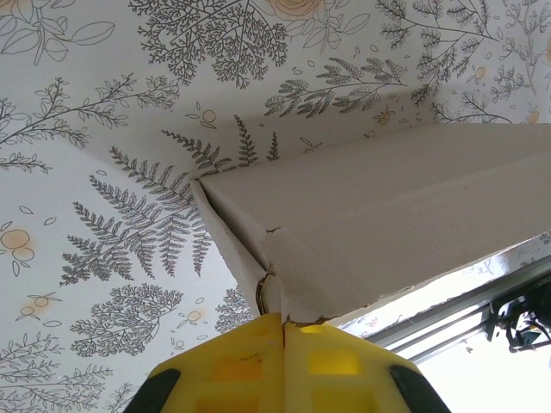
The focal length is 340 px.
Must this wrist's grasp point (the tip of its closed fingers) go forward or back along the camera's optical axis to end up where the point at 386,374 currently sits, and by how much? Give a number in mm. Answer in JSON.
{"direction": "back", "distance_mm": 34}

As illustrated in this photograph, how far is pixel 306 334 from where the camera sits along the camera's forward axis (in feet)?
0.25

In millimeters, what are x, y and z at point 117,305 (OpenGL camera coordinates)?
(-106, -65, -220)

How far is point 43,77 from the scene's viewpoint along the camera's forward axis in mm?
160

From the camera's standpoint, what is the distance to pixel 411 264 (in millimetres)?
105

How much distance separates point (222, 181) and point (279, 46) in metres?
0.09

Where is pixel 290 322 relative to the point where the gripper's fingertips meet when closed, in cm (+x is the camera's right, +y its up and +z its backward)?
(0.1, 0.6, 1.0)

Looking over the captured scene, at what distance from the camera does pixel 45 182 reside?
17.7cm

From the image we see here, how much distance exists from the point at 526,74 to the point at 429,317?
257 mm

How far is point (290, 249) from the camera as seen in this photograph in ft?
0.36

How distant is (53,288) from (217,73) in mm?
160

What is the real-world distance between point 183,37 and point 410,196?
141 millimetres

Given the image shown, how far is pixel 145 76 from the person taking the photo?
0.18m

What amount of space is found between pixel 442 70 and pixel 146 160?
8.75 inches

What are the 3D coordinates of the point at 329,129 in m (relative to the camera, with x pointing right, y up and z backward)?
(0.035, 0.054, -0.232)

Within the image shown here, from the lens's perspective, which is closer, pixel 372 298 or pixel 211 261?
pixel 372 298

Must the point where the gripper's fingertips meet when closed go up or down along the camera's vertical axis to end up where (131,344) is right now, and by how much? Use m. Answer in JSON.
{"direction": "down", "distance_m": 0.063}

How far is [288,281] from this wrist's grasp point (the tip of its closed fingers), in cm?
1.4

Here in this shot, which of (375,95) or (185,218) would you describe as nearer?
(185,218)

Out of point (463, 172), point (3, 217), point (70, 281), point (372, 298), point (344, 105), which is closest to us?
point (372, 298)

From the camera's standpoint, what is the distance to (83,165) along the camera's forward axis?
18.1cm

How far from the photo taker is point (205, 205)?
18.0 centimetres

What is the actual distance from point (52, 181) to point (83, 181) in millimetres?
15

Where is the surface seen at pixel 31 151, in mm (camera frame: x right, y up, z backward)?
(-126, 29, -169)

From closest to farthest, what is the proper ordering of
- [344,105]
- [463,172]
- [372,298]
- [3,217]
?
[372,298]
[463,172]
[3,217]
[344,105]

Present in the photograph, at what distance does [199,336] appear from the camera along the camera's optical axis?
25.6cm

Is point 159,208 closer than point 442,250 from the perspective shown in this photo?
No
